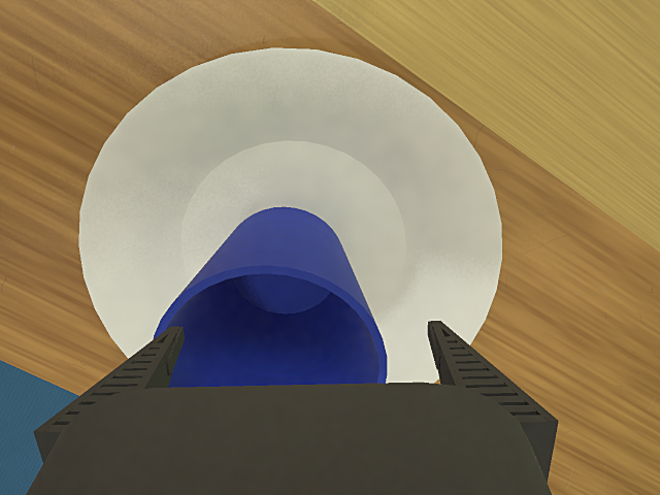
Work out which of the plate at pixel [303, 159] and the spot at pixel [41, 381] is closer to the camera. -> plate at pixel [303, 159]
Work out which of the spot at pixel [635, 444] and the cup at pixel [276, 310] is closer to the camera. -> cup at pixel [276, 310]
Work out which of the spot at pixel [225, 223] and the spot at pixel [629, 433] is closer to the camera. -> spot at pixel [225, 223]
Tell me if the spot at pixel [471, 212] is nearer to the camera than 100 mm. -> no
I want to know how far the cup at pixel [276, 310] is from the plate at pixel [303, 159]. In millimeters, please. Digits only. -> 77
